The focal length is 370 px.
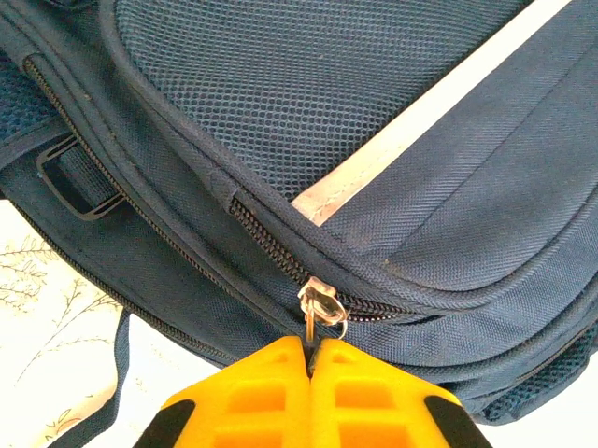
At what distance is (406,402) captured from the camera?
6.2 cm

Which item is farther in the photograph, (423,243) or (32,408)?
(32,408)

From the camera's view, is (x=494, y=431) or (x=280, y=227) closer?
(x=280, y=227)

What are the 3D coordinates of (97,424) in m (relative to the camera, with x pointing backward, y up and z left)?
(-0.178, -0.099, 0.101)

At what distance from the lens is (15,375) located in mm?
175

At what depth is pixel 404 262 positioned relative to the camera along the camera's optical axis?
10.2cm

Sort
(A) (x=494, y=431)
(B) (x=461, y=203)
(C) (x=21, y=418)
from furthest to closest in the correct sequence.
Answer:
(A) (x=494, y=431) > (C) (x=21, y=418) > (B) (x=461, y=203)

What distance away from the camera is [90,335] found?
7.27 inches

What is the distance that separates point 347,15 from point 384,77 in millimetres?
27

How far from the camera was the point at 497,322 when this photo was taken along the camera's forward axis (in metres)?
0.121

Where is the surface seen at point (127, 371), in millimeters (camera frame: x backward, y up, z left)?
(-186, -76, 90)

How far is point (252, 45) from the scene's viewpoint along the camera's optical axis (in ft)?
0.381

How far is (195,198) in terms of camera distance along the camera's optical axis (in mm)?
113

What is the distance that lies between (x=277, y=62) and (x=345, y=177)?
44 mm

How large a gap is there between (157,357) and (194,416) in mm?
149

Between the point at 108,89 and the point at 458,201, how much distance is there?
4.66 inches

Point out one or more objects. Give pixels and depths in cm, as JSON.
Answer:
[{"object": "side zipper", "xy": [272, 245], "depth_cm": 9.8}]

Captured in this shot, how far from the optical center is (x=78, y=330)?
0.184m
